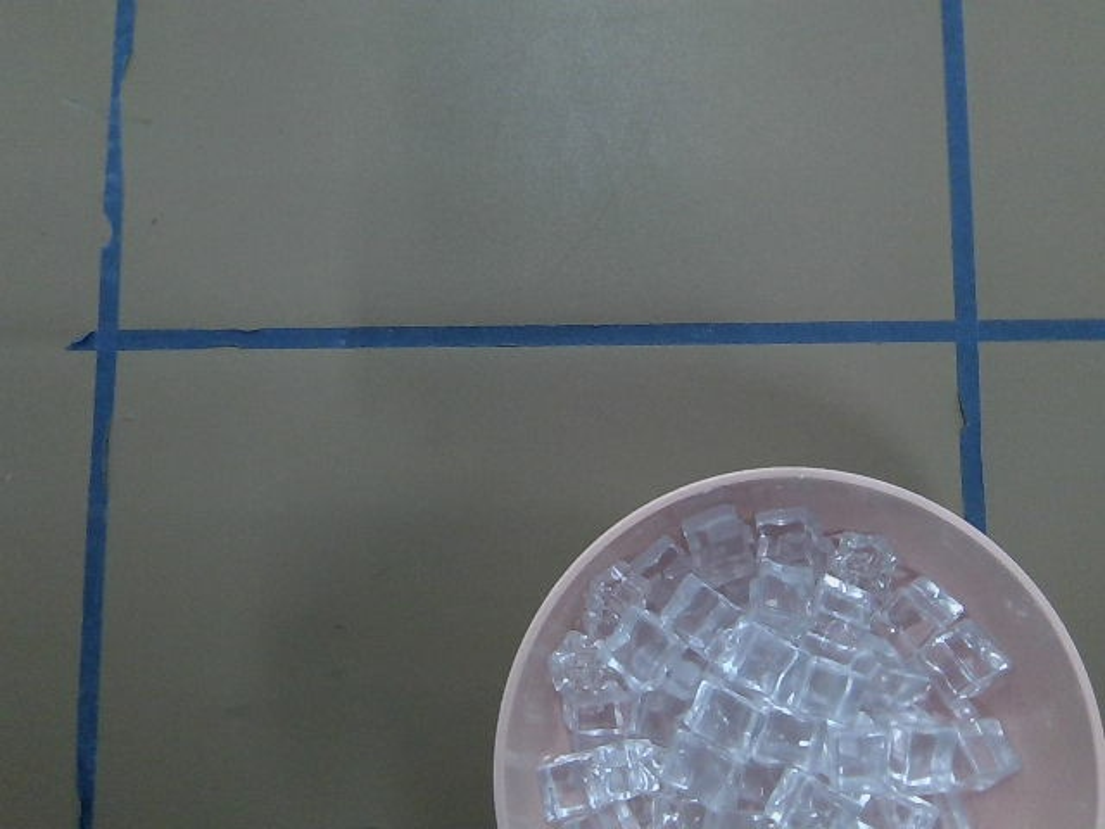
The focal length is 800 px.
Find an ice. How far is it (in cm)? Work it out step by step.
Pixel: (964, 660)
Edges: (938, 683), (990, 637)
Apparent size = √((990 - 938)² + (683 - 637)²) = 69 px
Real size ≈ 2.6 cm
Distance from the camera = focal length · real size / apparent size = 800 · 2.6 / 69 = 30.1 cm
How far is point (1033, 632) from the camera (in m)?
0.28
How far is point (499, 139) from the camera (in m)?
0.38
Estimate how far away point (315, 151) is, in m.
0.39
